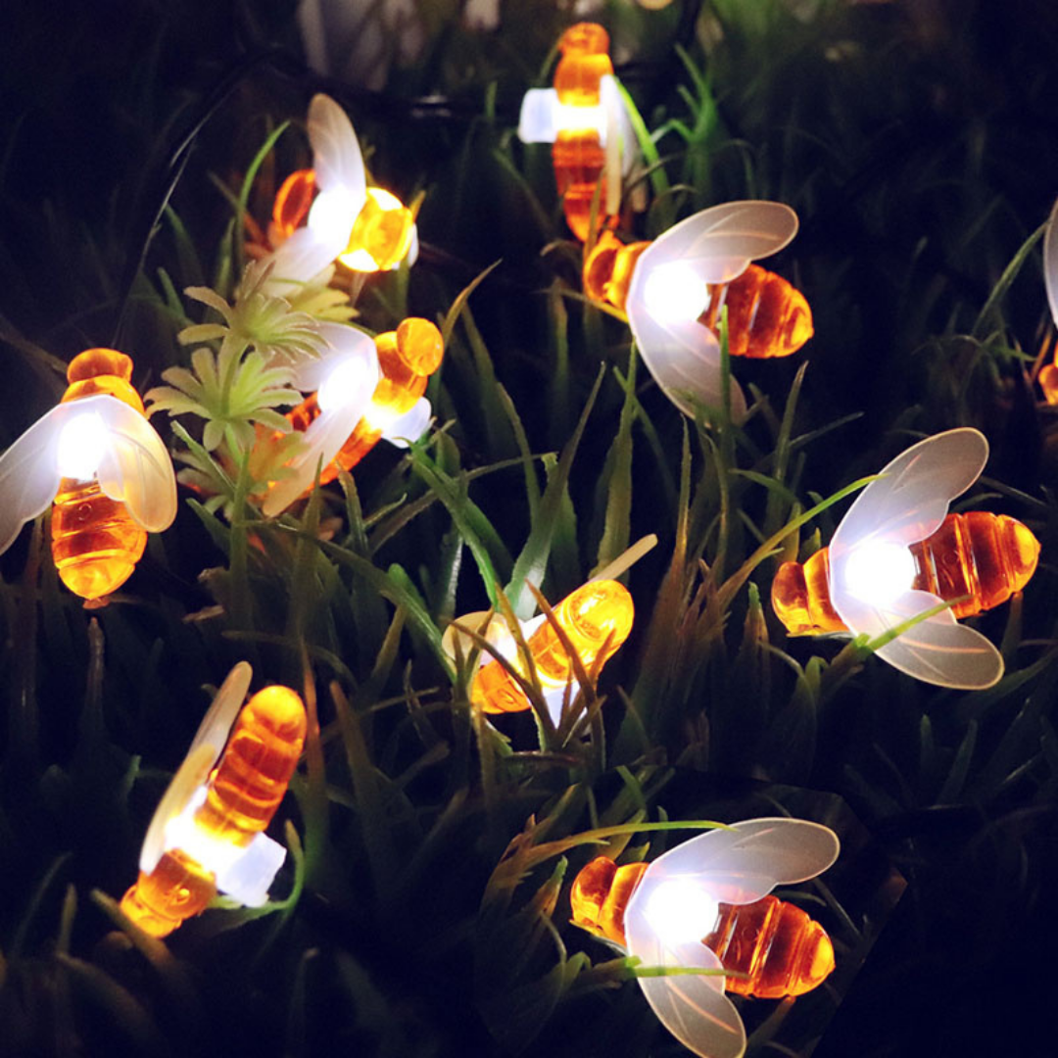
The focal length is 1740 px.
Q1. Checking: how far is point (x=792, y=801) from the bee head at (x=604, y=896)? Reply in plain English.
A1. I get 38 mm.

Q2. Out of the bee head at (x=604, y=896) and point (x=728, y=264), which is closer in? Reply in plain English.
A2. Looks like the bee head at (x=604, y=896).

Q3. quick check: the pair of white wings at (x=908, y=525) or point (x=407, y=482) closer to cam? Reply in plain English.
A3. Looks like the pair of white wings at (x=908, y=525).

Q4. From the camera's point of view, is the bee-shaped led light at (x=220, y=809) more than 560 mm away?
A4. No.

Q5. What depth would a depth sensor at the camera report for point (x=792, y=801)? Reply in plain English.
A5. Roughly 268 mm.

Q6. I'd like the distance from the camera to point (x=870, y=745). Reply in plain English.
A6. Roughly 287 mm.

